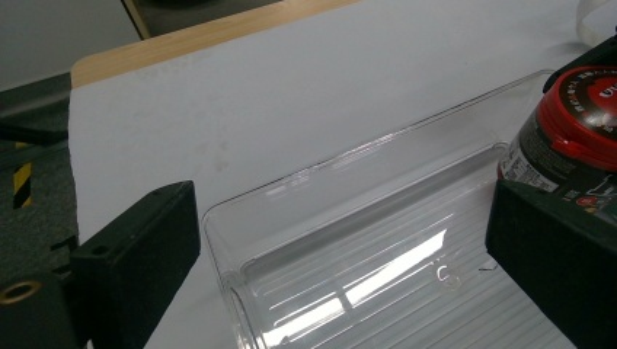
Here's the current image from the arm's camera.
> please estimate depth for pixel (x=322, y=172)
10.6 inches
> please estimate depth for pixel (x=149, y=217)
2.9 inches
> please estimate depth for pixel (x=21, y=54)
44.0 inches
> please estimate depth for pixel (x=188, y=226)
3.5 inches
